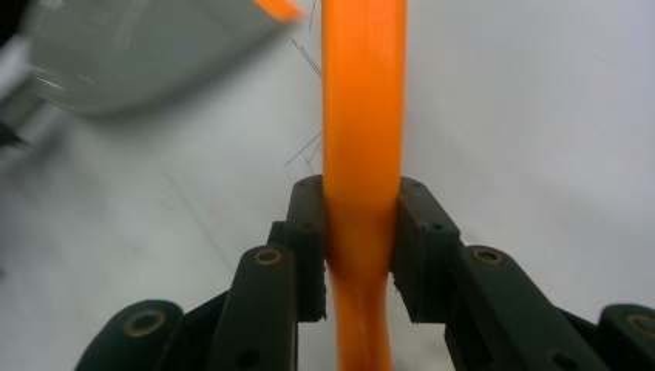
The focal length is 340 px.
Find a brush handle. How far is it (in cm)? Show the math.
Pixel: (363, 116)
Endpoints: (323, 185), (399, 185)
Apparent size = 399 - 323 = 76 px
Actual size ≈ 2.1 cm
Distance = focal length · actual size / apparent size = 340 · 2.1 / 76 = 9.4 cm
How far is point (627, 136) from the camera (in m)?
0.131
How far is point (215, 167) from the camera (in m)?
0.193
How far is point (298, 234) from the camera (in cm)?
7.6
